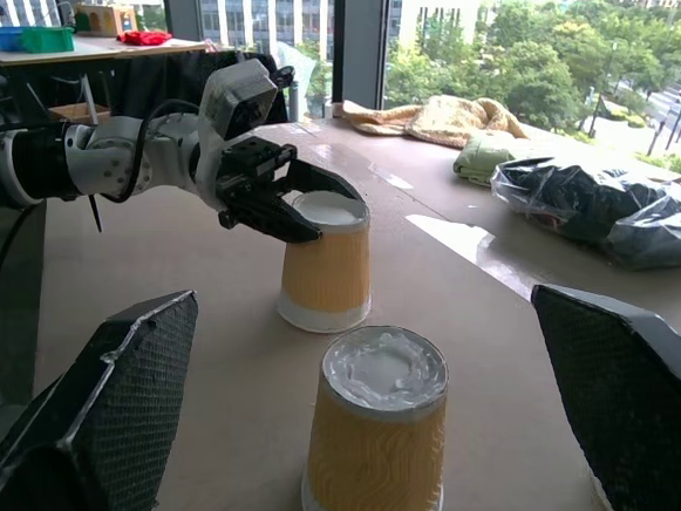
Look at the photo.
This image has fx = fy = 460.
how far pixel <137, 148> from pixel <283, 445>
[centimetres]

24.5

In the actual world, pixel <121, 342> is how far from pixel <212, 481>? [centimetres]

19.9

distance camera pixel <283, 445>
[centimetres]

25.7

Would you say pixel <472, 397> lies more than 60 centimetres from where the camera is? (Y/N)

N

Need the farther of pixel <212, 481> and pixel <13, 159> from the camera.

pixel <13, 159>

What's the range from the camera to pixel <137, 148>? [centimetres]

35.2

